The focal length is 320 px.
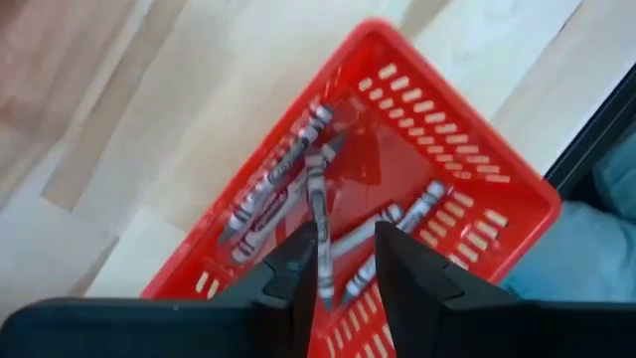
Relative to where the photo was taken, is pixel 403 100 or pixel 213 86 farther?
pixel 213 86

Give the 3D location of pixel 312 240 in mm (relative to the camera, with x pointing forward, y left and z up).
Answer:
(87, 2, -16)

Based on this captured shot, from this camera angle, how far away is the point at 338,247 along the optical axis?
0.576 feet

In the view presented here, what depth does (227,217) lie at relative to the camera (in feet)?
0.548

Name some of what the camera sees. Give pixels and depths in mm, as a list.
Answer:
- red basket [467,179]: 168 mm

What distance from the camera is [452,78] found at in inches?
6.93

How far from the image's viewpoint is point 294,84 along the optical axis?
16.7cm

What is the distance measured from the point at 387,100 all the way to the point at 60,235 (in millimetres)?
184

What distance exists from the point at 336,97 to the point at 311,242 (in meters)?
0.100

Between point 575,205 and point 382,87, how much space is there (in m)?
0.159

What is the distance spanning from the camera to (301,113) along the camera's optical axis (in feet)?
0.384

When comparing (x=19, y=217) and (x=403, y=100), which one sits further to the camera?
(x=19, y=217)

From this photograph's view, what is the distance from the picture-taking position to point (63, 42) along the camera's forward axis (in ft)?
0.490

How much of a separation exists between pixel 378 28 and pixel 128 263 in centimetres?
17.4

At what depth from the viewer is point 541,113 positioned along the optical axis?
187mm

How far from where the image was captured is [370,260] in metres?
0.184

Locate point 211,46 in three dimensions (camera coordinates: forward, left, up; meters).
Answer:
(0.158, 0.054, 0.067)

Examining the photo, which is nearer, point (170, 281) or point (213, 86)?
point (170, 281)
